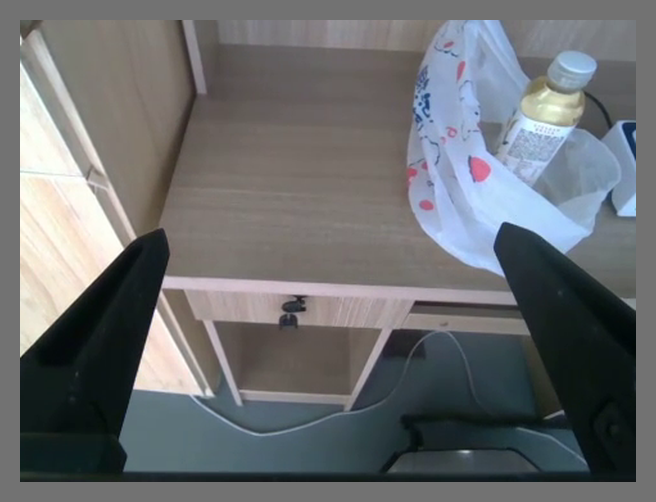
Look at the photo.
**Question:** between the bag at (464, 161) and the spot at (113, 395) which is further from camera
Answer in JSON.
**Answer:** {"result": "bag at (464, 161)"}

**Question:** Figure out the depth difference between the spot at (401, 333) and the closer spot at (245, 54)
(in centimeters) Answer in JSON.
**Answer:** {"result_cm": 49.0}

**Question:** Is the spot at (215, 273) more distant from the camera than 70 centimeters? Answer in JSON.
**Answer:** {"result": false}

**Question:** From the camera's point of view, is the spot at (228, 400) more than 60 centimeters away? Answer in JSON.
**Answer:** {"result": true}

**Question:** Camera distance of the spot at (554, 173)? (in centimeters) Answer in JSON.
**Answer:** {"result_cm": 57.2}

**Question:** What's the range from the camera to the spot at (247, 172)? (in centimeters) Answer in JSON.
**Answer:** {"result_cm": 55.2}

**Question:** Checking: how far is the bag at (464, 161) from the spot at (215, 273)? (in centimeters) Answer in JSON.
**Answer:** {"result_cm": 28.9}

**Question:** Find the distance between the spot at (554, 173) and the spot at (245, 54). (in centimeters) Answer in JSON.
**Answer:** {"result_cm": 49.5}

